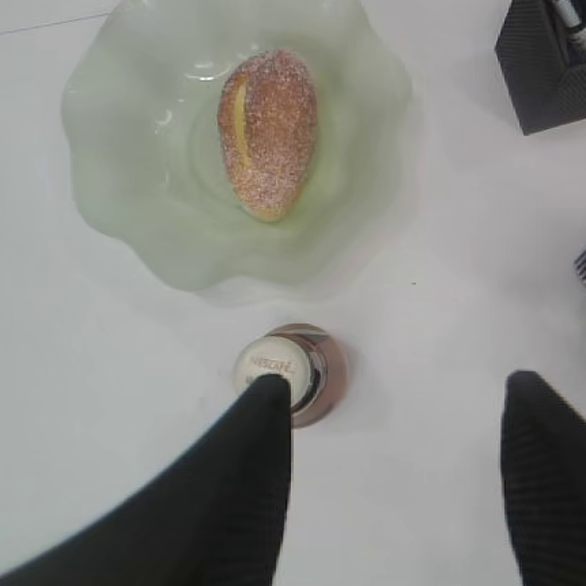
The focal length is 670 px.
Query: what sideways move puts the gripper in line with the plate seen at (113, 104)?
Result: Left: 0.182 m
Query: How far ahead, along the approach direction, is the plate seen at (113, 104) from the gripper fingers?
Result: 0.344 m
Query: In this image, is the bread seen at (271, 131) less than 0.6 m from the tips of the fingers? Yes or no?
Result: Yes
